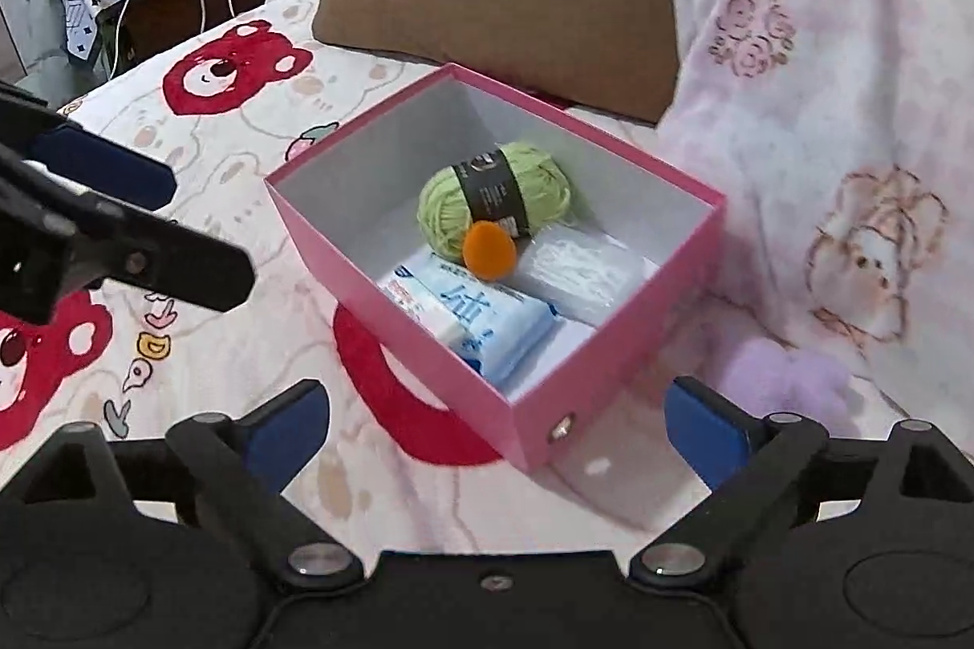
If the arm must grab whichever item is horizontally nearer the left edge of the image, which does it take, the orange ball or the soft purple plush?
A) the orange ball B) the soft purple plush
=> A)
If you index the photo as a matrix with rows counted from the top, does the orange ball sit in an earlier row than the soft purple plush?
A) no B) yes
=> B)
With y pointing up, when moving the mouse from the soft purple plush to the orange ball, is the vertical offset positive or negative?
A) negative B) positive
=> B)
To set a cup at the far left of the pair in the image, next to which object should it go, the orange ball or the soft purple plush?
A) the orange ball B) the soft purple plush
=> A)
